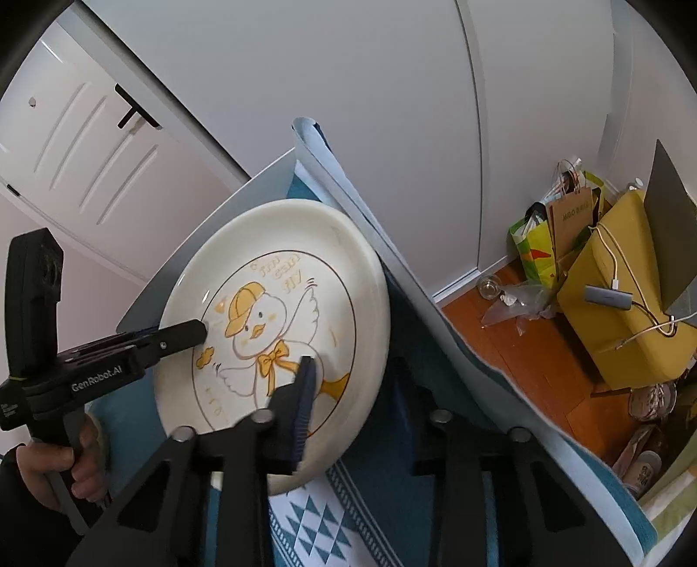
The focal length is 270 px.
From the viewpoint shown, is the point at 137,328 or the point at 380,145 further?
the point at 380,145

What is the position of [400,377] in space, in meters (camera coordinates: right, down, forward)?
(0.021, 0.032, 0.102)

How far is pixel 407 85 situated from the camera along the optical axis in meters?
0.275

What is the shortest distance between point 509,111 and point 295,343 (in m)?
0.538

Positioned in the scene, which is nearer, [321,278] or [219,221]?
[321,278]

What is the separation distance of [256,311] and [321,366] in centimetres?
6.2

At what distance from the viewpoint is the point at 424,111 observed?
32.1 centimetres

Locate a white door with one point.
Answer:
(87, 144)

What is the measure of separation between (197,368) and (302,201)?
143 millimetres

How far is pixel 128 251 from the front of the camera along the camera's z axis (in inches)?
38.44

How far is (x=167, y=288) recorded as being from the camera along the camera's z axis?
0.673ft

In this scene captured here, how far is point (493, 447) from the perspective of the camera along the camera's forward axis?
0.206ft

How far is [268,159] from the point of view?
0.309 m

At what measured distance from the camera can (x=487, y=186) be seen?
0.509 metres

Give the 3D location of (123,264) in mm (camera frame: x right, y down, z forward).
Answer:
(-1142, -165, 1009)

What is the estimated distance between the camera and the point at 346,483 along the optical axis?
11.6 cm

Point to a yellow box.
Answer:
[614, 339]

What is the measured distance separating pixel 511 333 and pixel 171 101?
1050 mm

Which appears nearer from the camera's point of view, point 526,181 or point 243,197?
point 243,197
